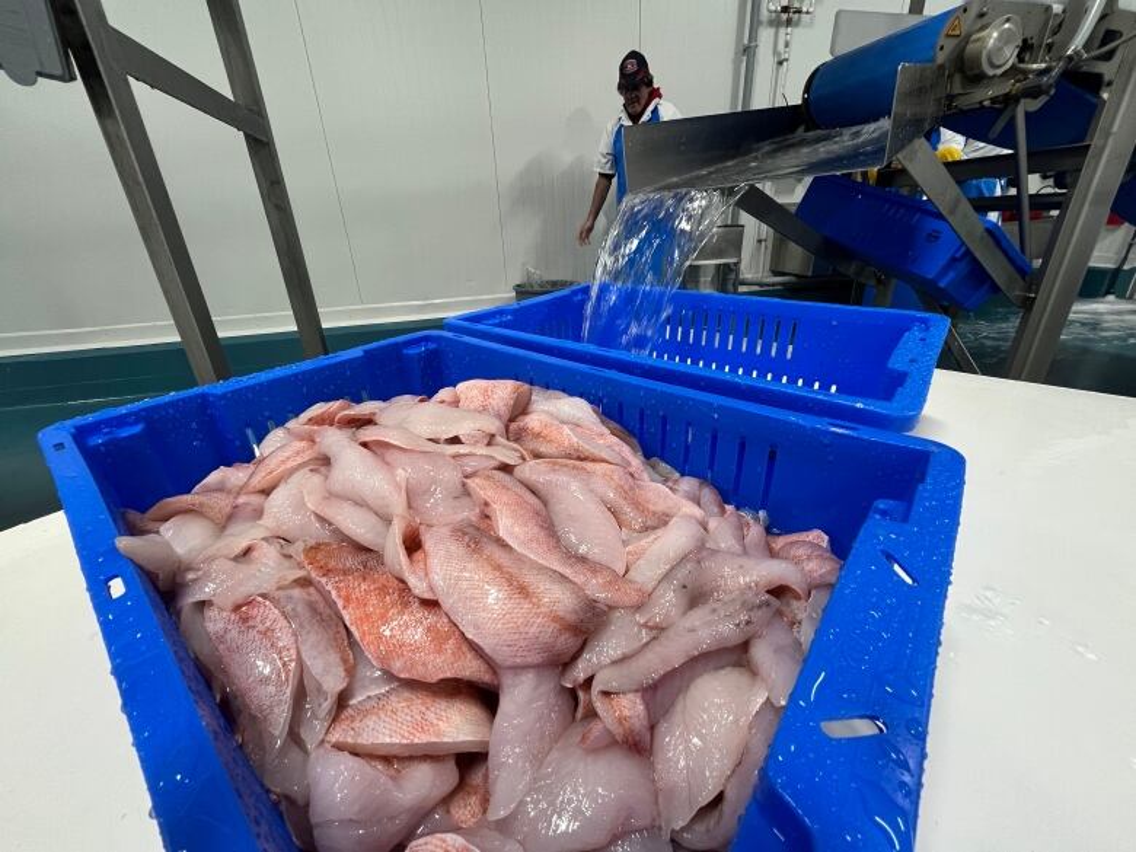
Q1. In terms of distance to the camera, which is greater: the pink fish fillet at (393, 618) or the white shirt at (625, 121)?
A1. the white shirt

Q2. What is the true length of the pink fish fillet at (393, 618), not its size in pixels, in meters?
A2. 0.20 m

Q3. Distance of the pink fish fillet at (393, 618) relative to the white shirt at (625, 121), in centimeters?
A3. 227 cm

